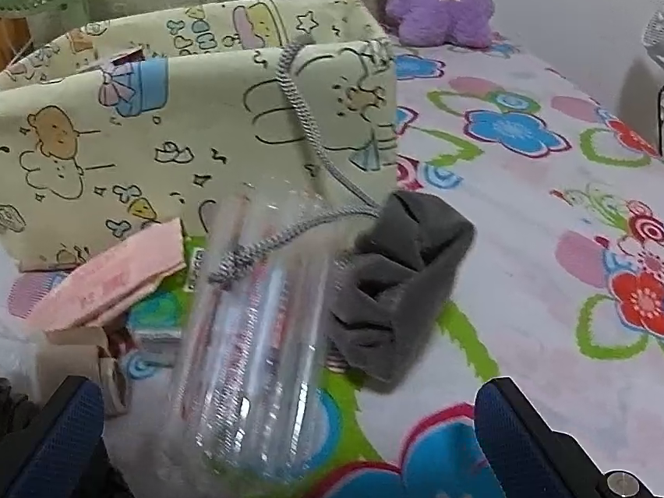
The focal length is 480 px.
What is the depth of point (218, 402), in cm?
13.0
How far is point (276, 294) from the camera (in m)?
0.14
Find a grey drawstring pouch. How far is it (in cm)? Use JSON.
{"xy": [397, 282], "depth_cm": 14.0}
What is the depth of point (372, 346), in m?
0.14
